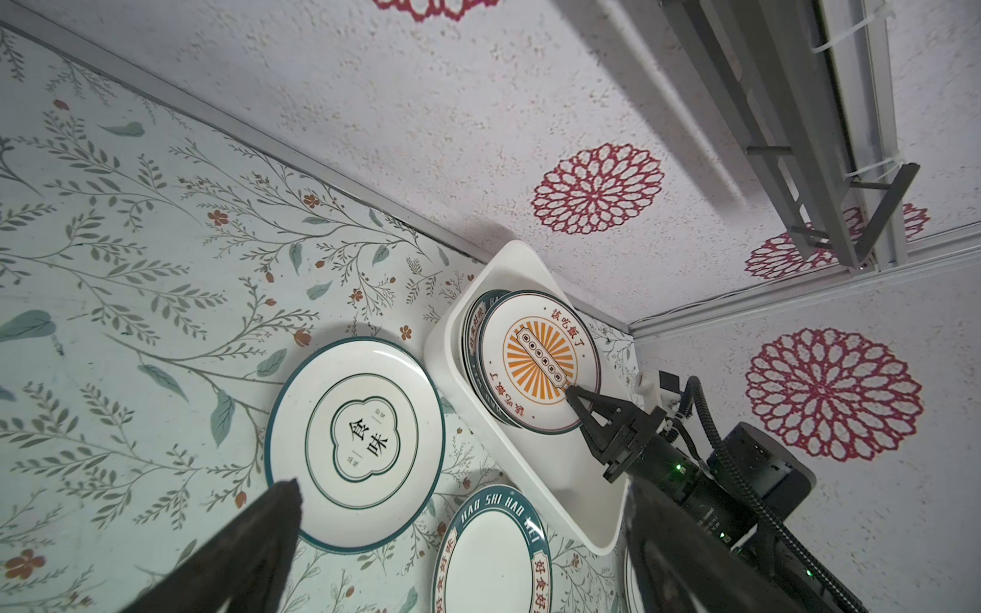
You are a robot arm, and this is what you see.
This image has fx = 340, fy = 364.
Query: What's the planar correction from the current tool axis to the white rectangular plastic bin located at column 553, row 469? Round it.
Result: right: 12 cm; down: 32 cm
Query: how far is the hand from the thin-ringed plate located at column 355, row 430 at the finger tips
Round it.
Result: approx. 27 cm
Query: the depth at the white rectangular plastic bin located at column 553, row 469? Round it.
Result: approx. 48 cm
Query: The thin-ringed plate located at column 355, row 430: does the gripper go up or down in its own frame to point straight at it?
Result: down
